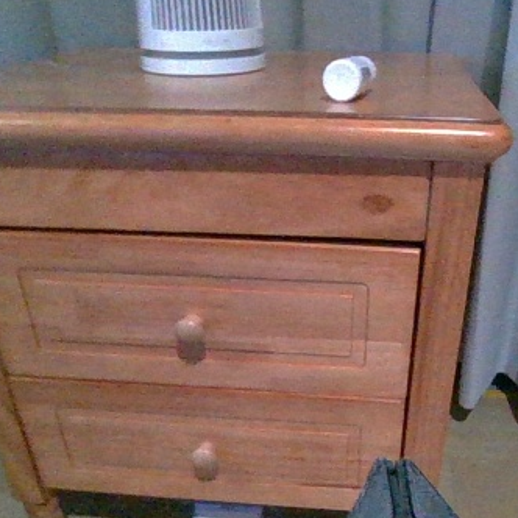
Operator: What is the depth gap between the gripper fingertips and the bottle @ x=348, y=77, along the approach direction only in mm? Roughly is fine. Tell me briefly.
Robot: Close to 427 mm.
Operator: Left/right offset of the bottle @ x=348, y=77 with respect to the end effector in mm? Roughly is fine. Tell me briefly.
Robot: 2 mm left.
